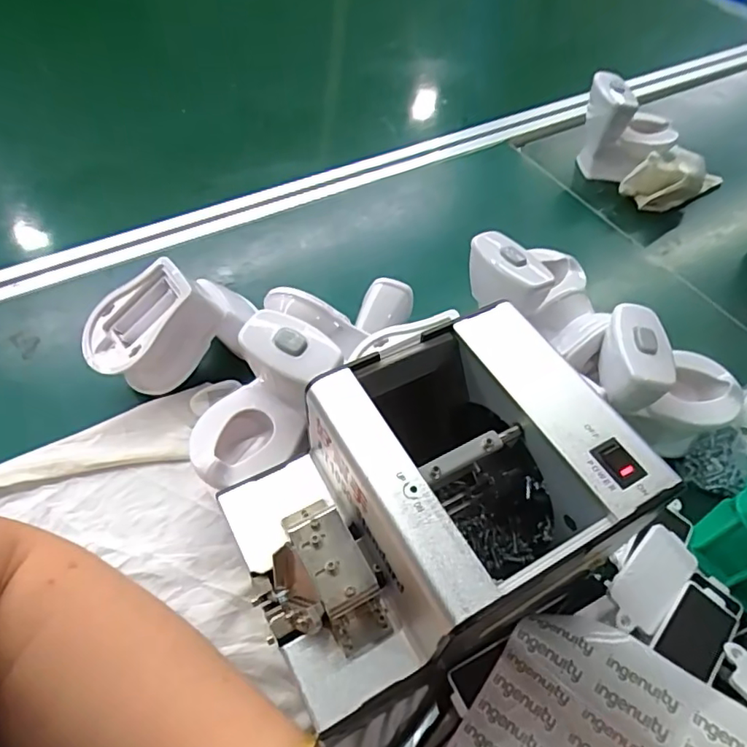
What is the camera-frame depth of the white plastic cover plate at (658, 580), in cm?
32.0
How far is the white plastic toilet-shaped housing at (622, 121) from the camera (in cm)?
59.8
